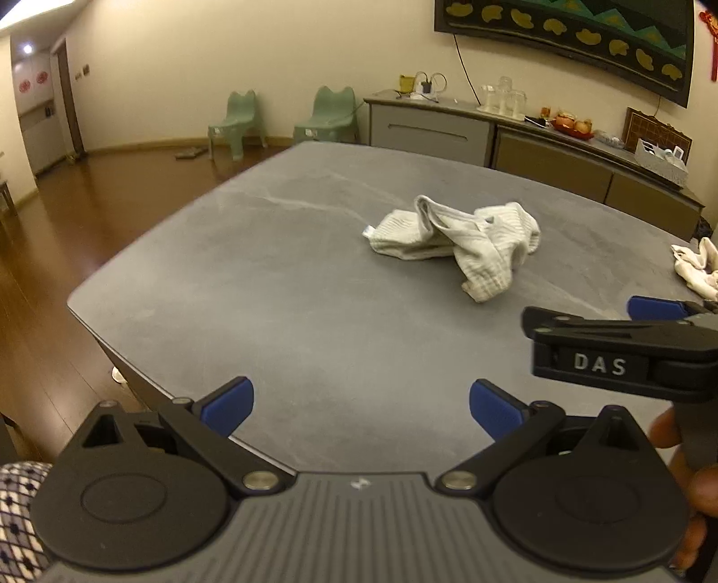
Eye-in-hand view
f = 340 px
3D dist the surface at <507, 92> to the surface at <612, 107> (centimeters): 64.9
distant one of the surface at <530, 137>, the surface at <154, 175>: surface at <154, 175>
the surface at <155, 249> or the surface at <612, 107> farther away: surface at <612, 107>
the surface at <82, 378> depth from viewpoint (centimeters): 82.2
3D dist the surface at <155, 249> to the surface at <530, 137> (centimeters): 151.8
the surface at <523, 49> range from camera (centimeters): 119.9
